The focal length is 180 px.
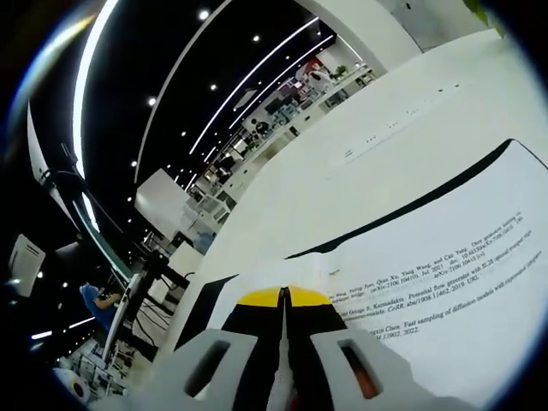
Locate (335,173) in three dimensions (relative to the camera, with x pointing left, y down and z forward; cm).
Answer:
(-8.0, -5.4, 25.8)

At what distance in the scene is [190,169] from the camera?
5007mm

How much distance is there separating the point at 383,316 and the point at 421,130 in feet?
0.69

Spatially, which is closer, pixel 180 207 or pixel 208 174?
pixel 180 207

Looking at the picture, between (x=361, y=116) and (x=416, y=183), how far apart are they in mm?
321

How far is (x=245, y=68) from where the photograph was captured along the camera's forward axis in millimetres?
3644

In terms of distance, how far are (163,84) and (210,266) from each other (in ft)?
9.81

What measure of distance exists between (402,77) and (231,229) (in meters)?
0.71

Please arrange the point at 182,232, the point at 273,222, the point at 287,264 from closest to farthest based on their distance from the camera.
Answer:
1. the point at 287,264
2. the point at 273,222
3. the point at 182,232

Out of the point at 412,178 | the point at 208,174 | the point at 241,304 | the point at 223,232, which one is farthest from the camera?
the point at 208,174

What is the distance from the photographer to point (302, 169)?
1.297 feet

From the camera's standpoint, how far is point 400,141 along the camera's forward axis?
178mm

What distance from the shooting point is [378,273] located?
0.306 ft

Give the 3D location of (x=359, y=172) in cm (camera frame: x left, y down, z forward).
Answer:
(-9.8, -4.7, 20.9)

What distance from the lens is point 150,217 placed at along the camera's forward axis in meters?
3.74

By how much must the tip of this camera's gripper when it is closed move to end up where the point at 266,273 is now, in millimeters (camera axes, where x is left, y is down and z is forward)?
(21, 11, 73)

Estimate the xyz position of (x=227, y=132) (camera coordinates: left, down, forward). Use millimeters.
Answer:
(1739, -2505, 5295)

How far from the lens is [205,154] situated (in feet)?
16.95

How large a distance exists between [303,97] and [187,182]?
4054 millimetres

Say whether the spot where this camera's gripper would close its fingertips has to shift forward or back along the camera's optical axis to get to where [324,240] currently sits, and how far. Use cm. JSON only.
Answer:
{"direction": "forward", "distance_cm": 4.7}

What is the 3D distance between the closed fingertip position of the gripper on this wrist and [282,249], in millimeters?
94

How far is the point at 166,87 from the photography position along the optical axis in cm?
187.9

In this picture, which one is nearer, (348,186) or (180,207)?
(348,186)

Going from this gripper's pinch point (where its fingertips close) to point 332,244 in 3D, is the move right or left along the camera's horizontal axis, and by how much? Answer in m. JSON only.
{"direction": "right", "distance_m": 0.043}

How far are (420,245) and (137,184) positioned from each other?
5259 millimetres

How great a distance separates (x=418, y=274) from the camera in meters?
0.07

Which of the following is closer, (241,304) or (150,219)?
(241,304)
